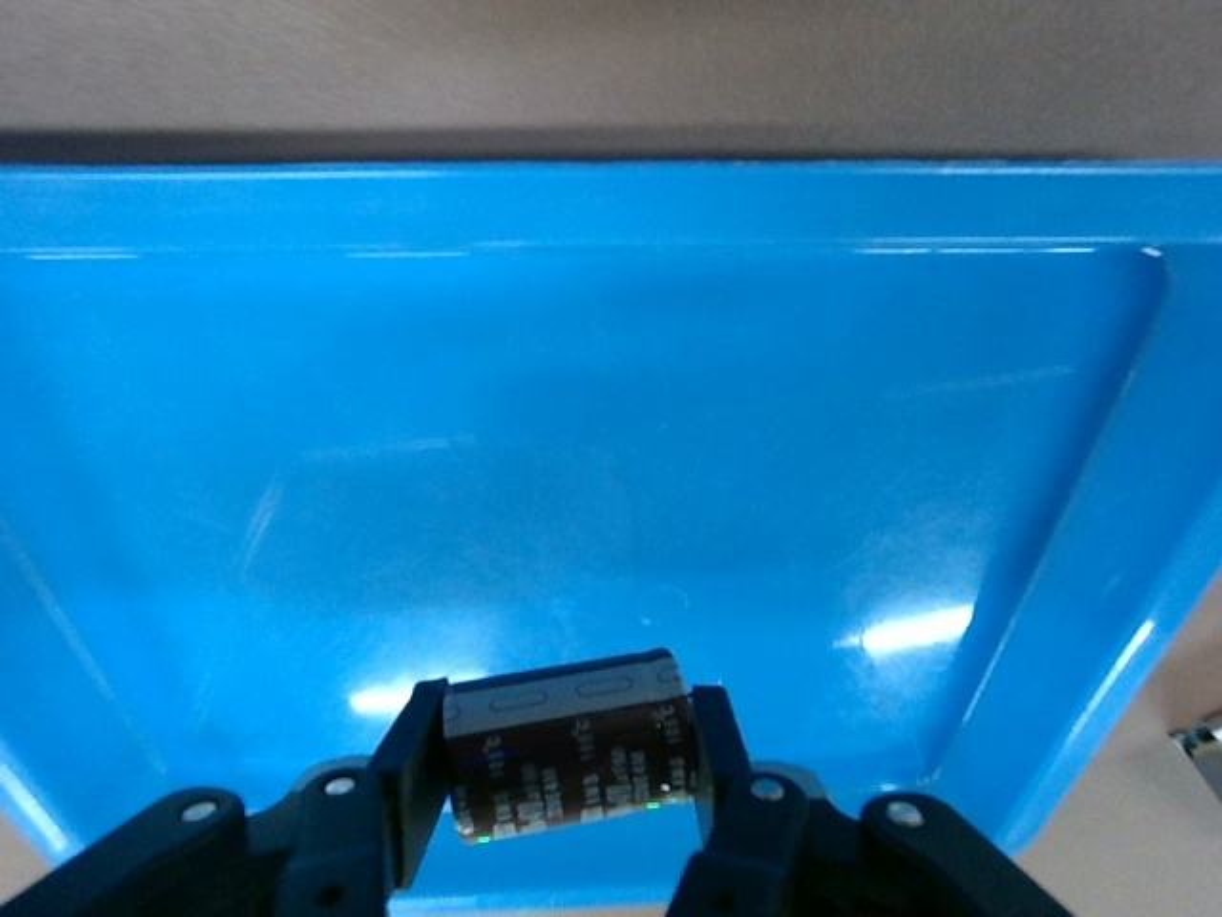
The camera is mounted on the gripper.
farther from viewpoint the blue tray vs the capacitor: The blue tray.
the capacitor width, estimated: 2.9 cm.
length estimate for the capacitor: 4.6 cm.
